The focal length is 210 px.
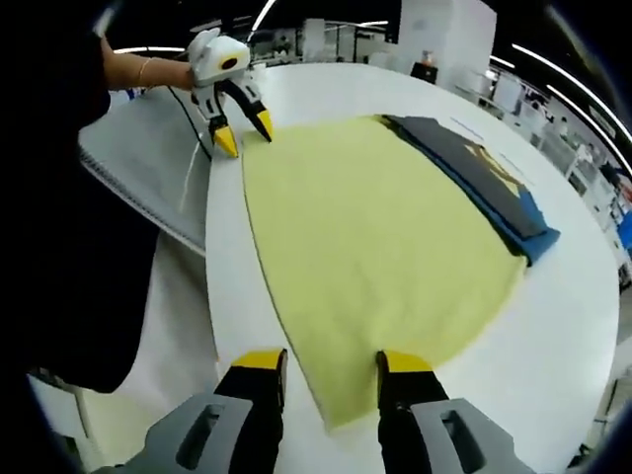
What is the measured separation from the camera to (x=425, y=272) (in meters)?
0.15

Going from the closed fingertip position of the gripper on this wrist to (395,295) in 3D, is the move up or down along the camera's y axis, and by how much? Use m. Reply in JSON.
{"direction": "up", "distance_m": 0.026}

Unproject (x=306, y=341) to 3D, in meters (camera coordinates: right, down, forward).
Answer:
(-0.013, 0.055, 0.125)

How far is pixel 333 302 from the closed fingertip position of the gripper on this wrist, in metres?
0.03

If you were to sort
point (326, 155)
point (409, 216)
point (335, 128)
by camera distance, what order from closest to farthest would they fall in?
point (409, 216) < point (326, 155) < point (335, 128)

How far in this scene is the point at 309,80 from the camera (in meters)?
0.59

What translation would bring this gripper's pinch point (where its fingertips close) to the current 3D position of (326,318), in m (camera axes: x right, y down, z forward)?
(-0.012, -0.013, 0.006)

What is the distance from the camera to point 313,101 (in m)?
0.40

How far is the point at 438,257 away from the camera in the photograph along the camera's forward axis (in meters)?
0.16

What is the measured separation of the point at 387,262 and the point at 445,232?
73 millimetres

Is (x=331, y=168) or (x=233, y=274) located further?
(x=331, y=168)

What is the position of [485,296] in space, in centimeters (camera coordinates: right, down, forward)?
(13.4, 3.6, 13.9)

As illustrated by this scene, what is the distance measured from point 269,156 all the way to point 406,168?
17.5 cm

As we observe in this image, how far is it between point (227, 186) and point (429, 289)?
228 mm

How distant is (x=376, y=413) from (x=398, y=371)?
42 millimetres

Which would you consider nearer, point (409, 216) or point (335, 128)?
point (409, 216)

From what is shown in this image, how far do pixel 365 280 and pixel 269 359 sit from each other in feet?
0.28

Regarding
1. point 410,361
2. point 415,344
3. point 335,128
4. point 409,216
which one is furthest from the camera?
point 335,128

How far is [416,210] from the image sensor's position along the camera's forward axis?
0.624 ft

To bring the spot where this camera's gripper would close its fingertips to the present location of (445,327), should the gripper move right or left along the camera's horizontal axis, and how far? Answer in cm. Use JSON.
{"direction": "right", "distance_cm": 7.4}

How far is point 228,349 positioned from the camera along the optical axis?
119 mm

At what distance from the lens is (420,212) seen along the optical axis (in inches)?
7.44

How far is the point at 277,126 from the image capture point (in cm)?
30.1

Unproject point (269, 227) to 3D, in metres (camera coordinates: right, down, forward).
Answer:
(-0.051, -0.023, 0.175)

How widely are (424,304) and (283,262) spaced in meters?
0.11

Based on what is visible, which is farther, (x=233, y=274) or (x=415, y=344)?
(x=233, y=274)

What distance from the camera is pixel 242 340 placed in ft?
0.41
